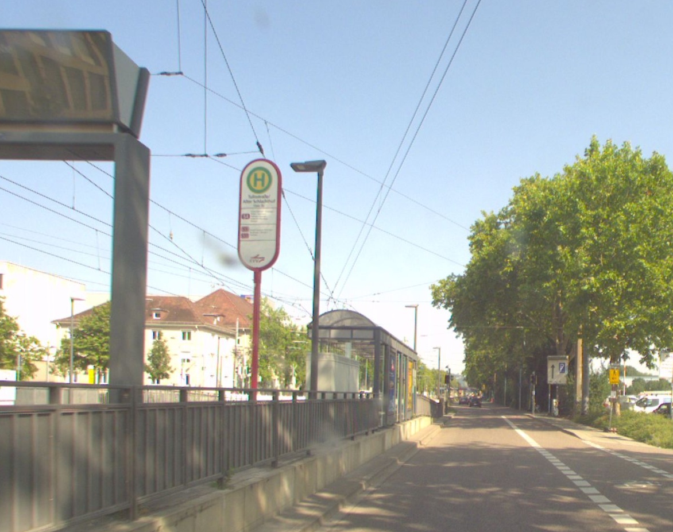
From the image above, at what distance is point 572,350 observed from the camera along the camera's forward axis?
123 ft

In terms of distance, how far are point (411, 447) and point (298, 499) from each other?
27.2 ft

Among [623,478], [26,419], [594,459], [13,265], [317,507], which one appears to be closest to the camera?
[317,507]

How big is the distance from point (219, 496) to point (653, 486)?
6522 millimetres

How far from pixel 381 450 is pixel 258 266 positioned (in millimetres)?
7066

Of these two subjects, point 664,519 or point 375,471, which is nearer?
point 664,519

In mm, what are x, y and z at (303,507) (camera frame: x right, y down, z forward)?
(-426, 2827, 6555)

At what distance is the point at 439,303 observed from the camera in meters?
42.3

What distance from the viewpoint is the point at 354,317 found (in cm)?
1536

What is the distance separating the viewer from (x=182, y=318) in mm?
83587

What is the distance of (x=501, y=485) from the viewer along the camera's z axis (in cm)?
818

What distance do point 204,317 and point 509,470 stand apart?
79.9 meters

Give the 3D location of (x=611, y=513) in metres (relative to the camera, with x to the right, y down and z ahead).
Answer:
(3.30, 2.90, 5.88)

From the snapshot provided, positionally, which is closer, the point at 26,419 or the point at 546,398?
the point at 26,419

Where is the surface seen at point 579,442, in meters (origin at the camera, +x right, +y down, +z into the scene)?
(7.27, 5.10, 15.24)

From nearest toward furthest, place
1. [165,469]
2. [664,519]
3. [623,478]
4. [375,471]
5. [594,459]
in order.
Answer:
[165,469], [664,519], [623,478], [375,471], [594,459]

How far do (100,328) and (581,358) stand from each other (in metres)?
36.3

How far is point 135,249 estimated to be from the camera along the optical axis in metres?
4.79

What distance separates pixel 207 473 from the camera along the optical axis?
5.24 m

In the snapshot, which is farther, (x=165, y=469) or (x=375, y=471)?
(x=375, y=471)

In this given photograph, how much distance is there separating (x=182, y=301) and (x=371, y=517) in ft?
278

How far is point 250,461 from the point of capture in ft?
20.4

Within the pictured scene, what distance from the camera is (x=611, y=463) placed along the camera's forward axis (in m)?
10.2
